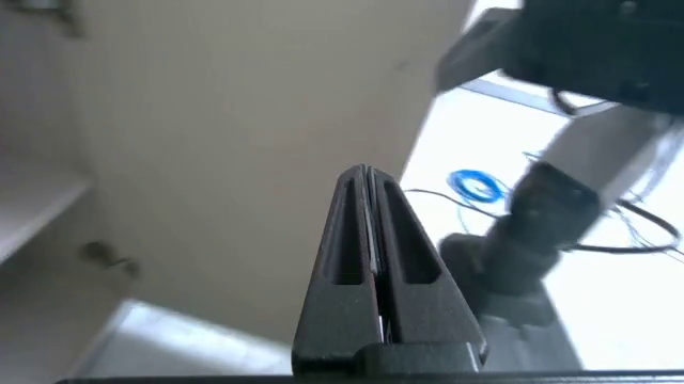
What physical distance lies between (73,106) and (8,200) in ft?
0.442

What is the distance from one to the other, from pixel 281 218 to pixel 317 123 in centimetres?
15.2

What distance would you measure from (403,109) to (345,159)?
8.7 centimetres

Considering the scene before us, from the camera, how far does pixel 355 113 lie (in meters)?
0.355

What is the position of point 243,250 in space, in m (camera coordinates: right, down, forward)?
(-0.144, 0.078, 0.511)

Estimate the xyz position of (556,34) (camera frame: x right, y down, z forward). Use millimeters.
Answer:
(112, -85, 177)

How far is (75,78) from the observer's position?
1.195 feet

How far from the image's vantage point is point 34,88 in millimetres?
376

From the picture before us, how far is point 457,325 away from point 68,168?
0.526 m

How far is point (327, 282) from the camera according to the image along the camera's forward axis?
77mm

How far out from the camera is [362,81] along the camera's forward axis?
0.333 m

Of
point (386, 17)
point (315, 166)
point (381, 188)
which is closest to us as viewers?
point (381, 188)

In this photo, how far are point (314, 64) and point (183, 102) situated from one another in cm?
15.2

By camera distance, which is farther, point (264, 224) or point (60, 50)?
point (264, 224)

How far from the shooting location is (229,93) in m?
0.361

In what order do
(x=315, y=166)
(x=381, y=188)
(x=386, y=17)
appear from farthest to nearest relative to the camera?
1. (x=315, y=166)
2. (x=386, y=17)
3. (x=381, y=188)

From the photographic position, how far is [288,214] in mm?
460

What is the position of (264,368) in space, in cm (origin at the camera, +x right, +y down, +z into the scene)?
(-15.5, 35.0, 70.3)

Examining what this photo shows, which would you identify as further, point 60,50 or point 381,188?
point 60,50

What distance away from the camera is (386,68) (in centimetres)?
32.0

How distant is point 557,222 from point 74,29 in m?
0.510

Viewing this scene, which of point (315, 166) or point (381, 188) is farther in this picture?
point (315, 166)

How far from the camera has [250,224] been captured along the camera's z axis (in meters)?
0.476
